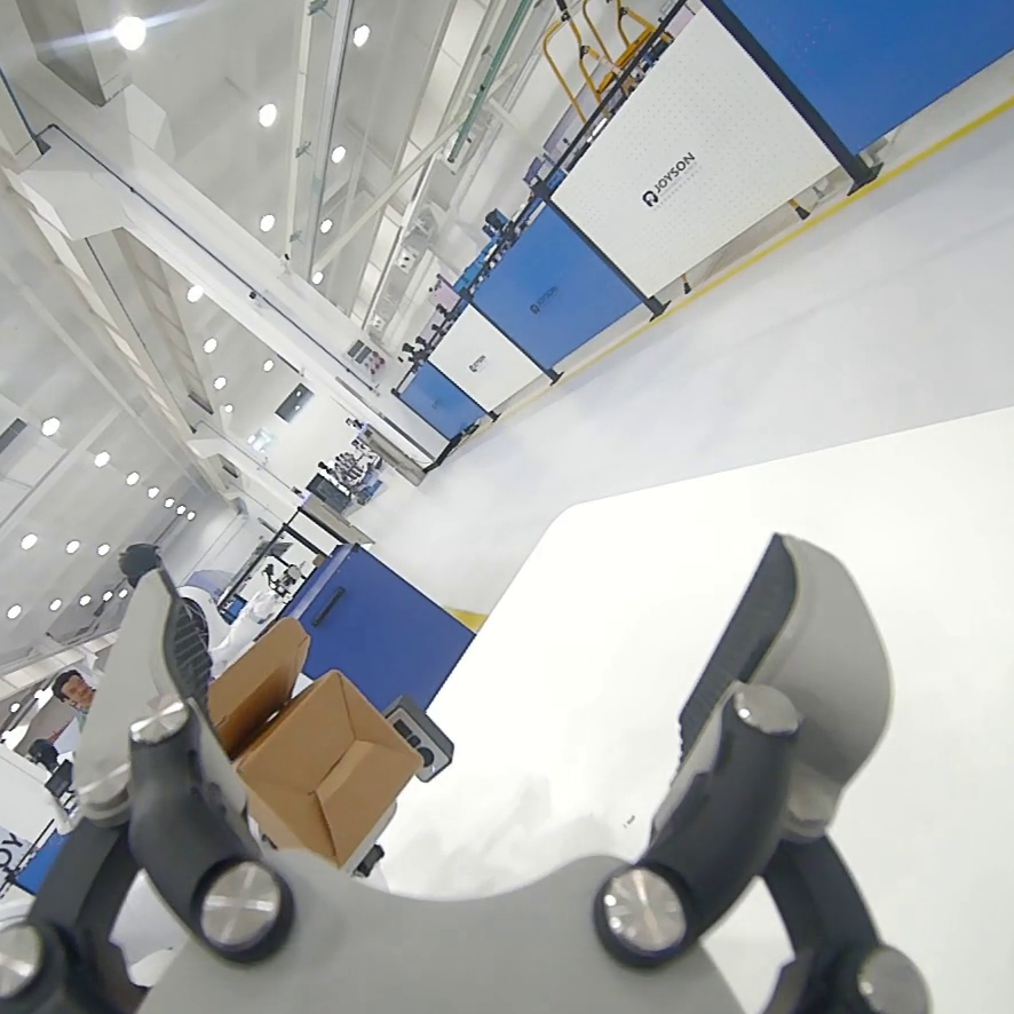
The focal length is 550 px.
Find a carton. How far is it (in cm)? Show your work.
Position in the image: (322, 766)
Edge pixels: (228, 669), (372, 827)
Size in the image = sqrt((372 - 228)**2 + (827 - 669)**2) = 214 px
Actual size ~ 12.1 cm
Depth = focal length * actual size / size in the image = 550 * 12.1 / 214 = 31.1 cm
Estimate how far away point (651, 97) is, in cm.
296.1
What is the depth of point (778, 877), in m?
0.076
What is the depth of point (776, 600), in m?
0.085
